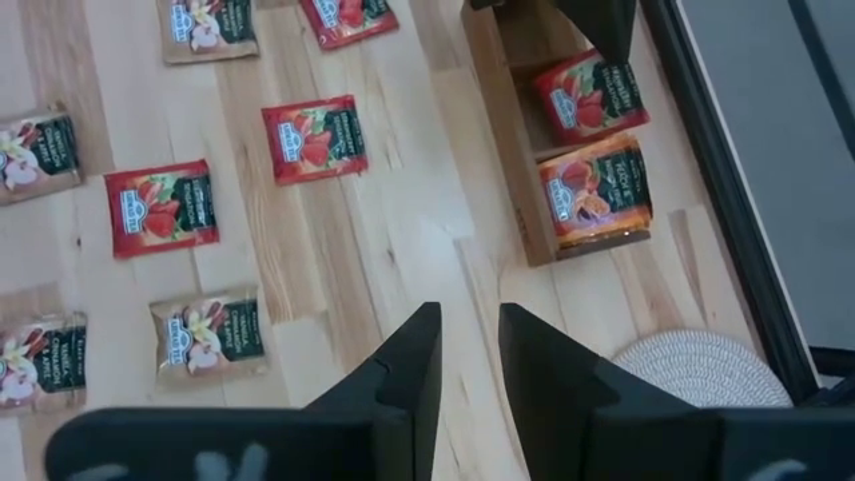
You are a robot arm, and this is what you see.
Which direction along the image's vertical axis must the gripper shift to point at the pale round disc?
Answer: Down from the camera's view.
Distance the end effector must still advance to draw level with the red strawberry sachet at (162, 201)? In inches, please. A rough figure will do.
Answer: That'd be 9 inches.
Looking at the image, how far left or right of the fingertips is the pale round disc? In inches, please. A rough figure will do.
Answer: It's 8 inches to the right.
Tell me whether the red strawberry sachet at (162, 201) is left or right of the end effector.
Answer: Going by the photo, left.
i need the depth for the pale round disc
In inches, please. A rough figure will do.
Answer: Looks like 14 inches.
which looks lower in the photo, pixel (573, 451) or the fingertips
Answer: Pixel (573, 451) is lower in the photo.
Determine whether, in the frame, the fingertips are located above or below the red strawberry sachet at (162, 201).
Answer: The fingertips appear below the red strawberry sachet at (162, 201) in the frame.
